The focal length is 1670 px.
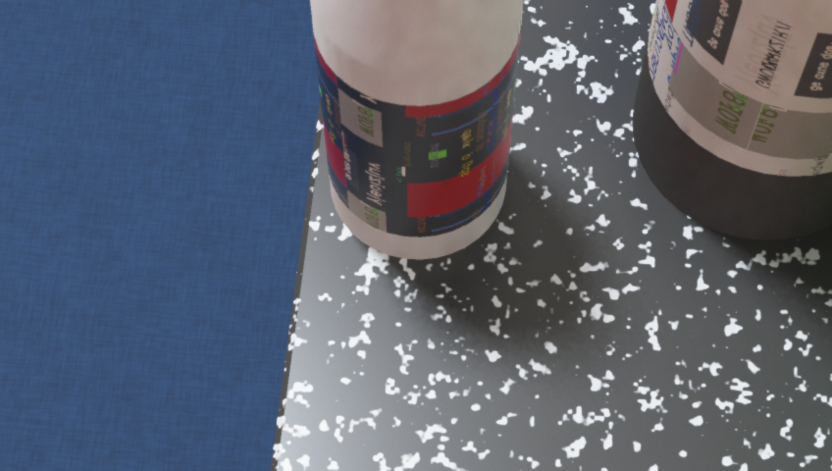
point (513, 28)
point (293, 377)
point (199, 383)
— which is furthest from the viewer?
point (199, 383)

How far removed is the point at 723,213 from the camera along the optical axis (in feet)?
1.588

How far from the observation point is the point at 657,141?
19.02 inches

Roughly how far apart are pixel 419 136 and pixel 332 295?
78 millimetres

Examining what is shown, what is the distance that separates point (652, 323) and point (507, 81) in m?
0.095

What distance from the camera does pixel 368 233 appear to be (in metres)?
0.485

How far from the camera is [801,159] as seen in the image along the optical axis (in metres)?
0.449

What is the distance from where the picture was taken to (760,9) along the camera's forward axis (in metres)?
0.397

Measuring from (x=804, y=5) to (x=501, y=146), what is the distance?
0.101m

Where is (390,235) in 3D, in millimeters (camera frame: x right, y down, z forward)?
(-7, 0, 479)

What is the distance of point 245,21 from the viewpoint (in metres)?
1.506

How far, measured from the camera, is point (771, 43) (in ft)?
1.330

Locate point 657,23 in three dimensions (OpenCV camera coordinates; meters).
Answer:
(0.066, -0.058, 0.455)

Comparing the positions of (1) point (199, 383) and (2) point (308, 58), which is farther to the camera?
(2) point (308, 58)

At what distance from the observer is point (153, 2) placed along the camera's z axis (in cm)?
151.5

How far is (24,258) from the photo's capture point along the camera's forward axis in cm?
140.3

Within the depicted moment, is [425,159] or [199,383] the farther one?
[199,383]

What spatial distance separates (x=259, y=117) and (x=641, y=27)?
0.959 metres

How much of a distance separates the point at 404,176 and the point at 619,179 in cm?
8.6

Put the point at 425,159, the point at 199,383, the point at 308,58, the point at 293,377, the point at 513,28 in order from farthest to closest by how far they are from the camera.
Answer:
the point at 308,58 → the point at 199,383 → the point at 293,377 → the point at 425,159 → the point at 513,28

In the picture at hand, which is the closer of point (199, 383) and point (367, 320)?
point (367, 320)

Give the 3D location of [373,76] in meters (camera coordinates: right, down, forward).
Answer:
(-0.010, -0.038, 0.403)

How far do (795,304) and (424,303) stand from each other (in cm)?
10.7
